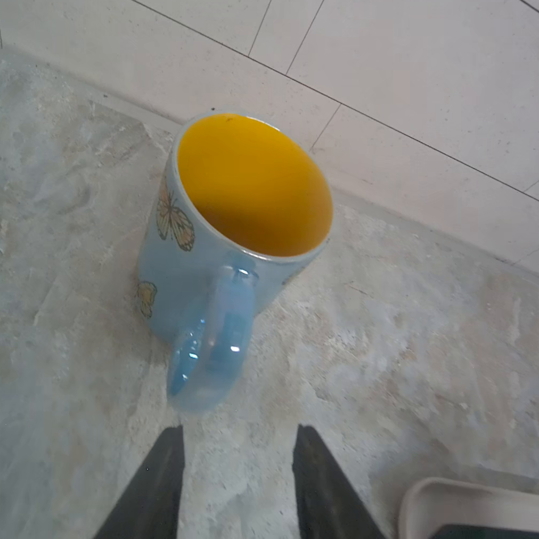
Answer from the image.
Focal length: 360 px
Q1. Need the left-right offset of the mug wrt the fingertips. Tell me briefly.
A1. Something like 0.008 m to the left.

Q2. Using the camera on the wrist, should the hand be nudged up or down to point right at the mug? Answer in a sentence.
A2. Shift up, then it points at the mug.

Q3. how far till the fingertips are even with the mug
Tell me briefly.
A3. Roughly 0.065 m.

